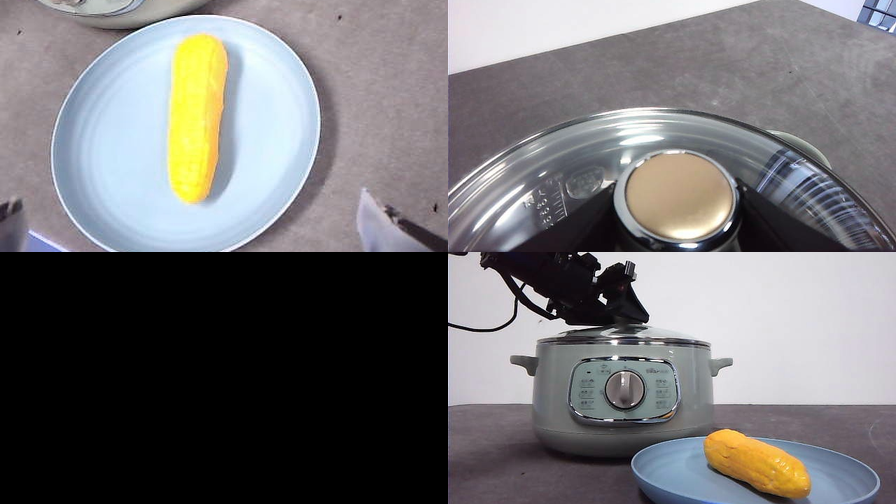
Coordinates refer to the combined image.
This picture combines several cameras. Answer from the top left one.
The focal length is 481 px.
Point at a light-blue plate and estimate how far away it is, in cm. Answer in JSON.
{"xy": [104, 142], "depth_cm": 38.6}
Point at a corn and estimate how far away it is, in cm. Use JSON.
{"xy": [199, 115], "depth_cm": 33.9}
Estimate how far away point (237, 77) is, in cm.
38.2
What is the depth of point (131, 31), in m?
0.440
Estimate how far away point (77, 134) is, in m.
0.388
